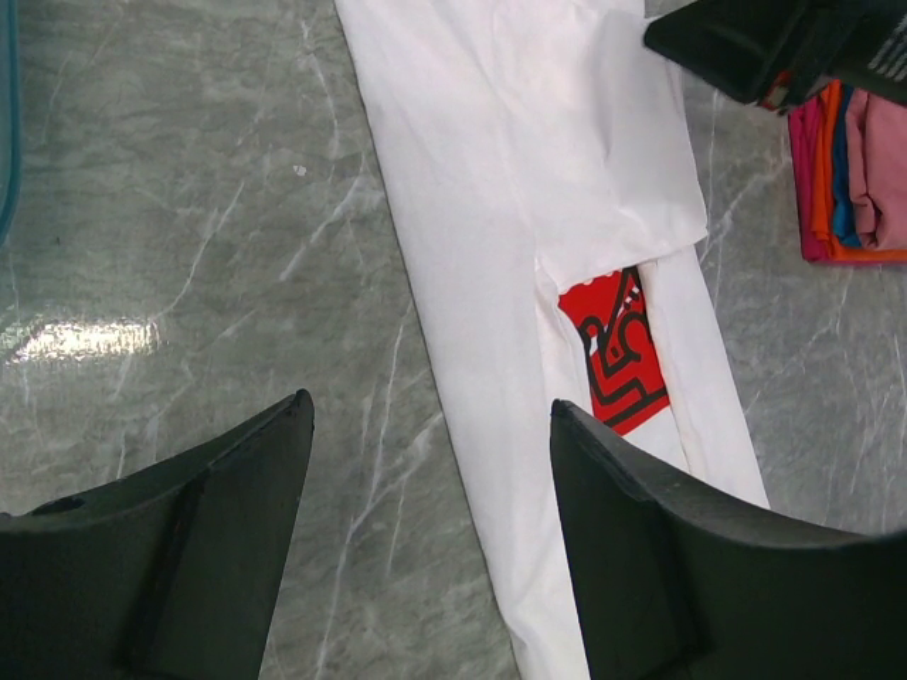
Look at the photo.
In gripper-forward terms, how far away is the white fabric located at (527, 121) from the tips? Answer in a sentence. The forward offset of the white fabric located at (527, 121) from the gripper's fingertips along the approach axis is 30.3 centimetres.
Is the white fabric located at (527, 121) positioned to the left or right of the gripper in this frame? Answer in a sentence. From the hand's current position, the white fabric located at (527, 121) is to the right.
